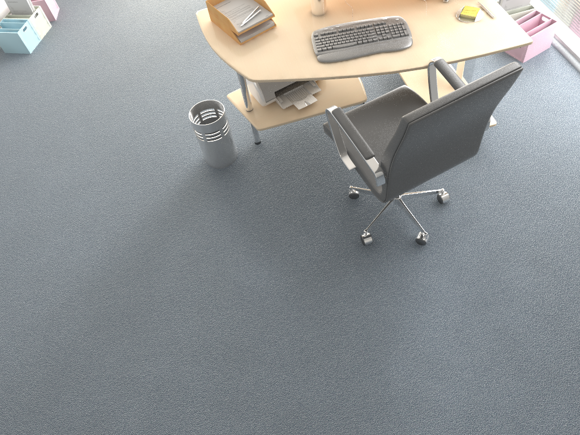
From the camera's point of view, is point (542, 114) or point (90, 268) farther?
point (542, 114)

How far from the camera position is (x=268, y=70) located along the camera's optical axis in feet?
7.94

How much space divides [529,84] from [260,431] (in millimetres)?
2619

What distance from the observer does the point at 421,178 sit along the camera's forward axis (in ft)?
7.07

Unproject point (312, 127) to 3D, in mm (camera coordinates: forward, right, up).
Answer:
(3192, 146, 574)

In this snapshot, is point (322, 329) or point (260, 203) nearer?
point (322, 329)

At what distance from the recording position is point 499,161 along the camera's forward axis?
2.85 m

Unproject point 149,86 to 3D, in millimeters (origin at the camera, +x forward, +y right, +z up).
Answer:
(3633, -1018, 944)

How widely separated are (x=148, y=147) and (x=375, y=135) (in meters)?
1.61

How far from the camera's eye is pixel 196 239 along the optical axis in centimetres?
280

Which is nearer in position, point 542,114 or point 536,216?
point 536,216

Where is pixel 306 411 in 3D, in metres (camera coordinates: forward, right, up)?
(2.19, 0.07, -0.85)

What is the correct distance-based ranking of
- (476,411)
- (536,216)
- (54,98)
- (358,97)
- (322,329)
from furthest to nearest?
(54,98) > (358,97) > (536,216) > (322,329) > (476,411)

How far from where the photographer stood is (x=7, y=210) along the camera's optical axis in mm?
3097

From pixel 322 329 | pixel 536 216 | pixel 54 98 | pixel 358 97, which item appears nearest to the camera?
pixel 322 329

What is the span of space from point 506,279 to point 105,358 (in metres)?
1.99

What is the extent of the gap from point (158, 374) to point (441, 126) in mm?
1676

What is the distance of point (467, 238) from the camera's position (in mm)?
2589

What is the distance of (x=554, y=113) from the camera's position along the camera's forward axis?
3.01m

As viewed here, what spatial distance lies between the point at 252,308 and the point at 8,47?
318 cm

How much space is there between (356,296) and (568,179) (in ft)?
4.42

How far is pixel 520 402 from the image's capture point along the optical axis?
6.90 ft

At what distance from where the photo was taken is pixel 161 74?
3701 mm
